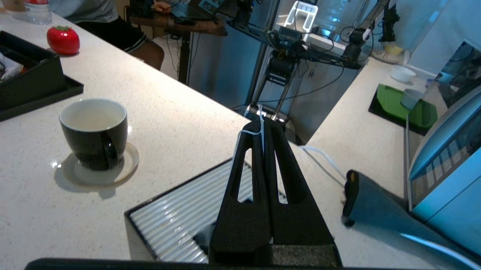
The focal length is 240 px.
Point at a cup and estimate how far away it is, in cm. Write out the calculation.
Location: (92, 118)
Edges: (93, 99), (93, 169)
Size in pixels = 169 - 99 = 70 px
Actual size ≈ 11.6 cm
Depth = focal length * actual size / size in pixels = 240 * 11.6 / 70 = 39.8 cm
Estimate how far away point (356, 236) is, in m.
0.404
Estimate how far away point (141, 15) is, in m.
1.268
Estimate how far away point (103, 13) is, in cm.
126.2
